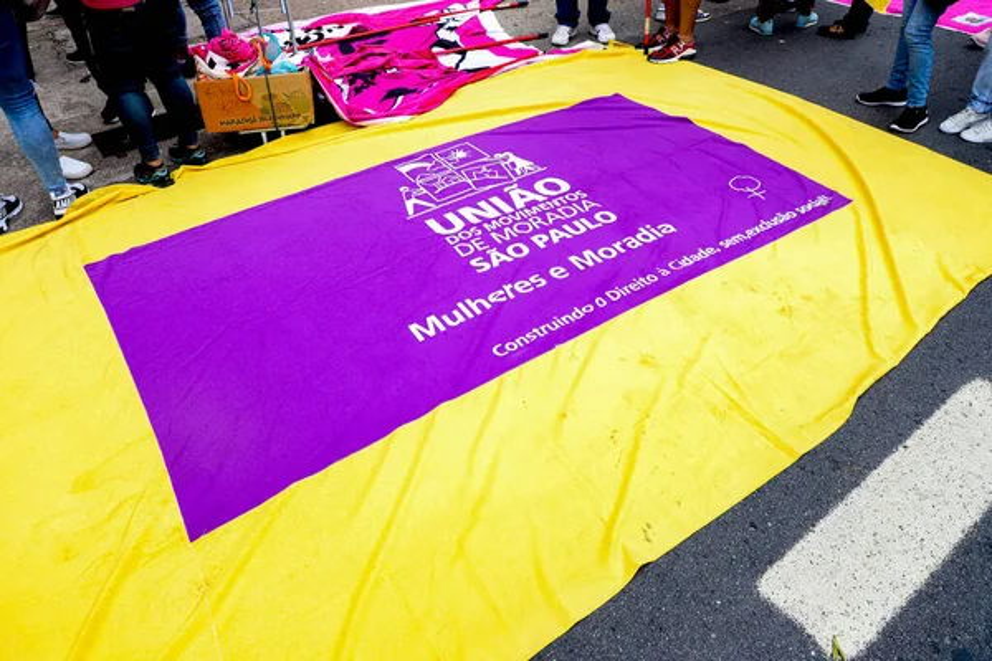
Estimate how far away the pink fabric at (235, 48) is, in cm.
334.8
